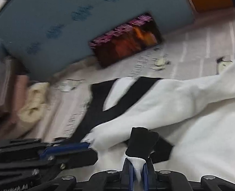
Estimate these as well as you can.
The range from the camera to the surface at (193, 118) is 23.7 centimeters.
Going straight from the surface at (21, 16) to the surface at (224, 23) covers 46.6 centimeters.
As far as I can tell, the surface at (234, 147) is 18.0 centimeters from the camera.
The z-distance from the camera to the surface at (224, 23) is 34.3 centimeters.
The z-distance from the camera to the surface at (32, 128) is 49.3 centimeters.
The camera is separated from the surface at (21, 16) by 44.7 centimeters.
